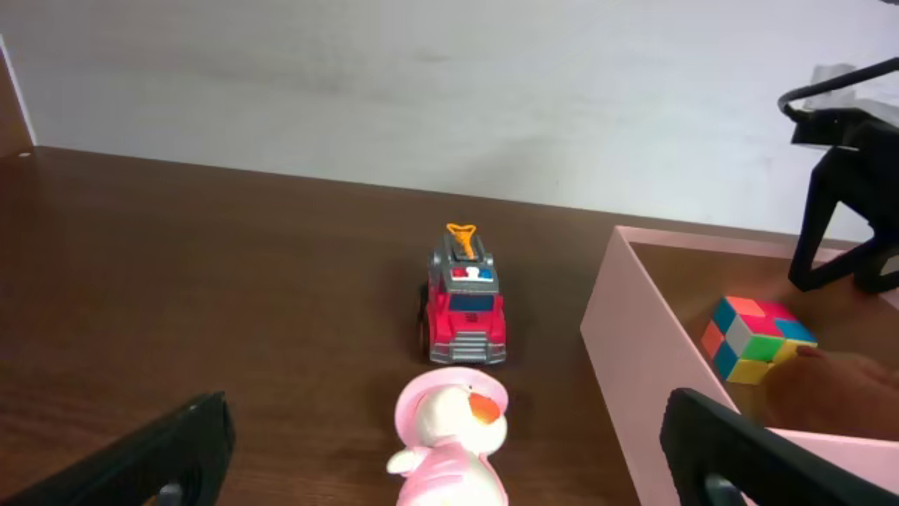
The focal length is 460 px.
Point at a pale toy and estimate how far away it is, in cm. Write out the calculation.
Location: (454, 399)
Edges: (399, 436), (504, 436)
Size in pixels = 504 - 399 = 105 px
Physical size ≈ 5.9 cm
Distance = focal length * physical size / size in pixels = 460 * 5.9 / 105 = 25.8 cm
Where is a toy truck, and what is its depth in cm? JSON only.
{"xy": [460, 308], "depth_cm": 31.8}
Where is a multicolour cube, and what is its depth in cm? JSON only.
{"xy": [753, 336], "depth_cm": 34.0}
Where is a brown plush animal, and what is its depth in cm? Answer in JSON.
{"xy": [829, 391], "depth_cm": 30.4}
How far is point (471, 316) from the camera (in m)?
0.319
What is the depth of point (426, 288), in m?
0.400
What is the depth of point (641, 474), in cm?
26.8
